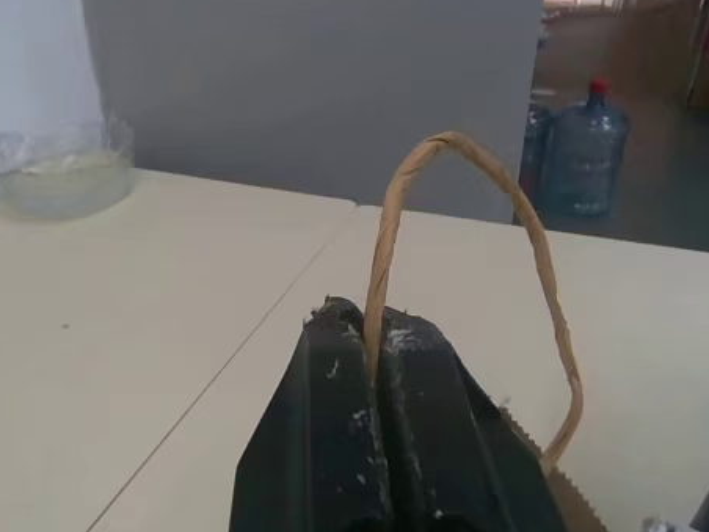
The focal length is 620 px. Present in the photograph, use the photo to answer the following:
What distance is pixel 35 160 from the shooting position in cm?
72.3

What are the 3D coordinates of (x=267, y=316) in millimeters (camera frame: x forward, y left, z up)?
(494, 70, -40)

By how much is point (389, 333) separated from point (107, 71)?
835 millimetres

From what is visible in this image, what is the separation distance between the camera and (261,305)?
508 millimetres

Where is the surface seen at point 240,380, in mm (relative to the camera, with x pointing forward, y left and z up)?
(429, 80, -80)

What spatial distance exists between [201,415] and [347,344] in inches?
13.70

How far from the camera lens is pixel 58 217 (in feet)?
2.14

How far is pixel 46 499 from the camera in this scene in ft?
1.12

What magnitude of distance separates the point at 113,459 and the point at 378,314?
339mm

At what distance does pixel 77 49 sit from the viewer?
30.52 inches

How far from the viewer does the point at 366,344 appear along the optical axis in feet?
0.26

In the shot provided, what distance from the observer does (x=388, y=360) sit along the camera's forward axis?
7.6cm

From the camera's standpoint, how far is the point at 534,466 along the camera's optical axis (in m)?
0.07

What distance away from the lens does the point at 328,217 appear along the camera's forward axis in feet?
2.10

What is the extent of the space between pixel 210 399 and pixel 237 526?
0.37 m

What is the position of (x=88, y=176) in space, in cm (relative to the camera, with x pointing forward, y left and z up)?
(65.3, 28.8, 9.7)
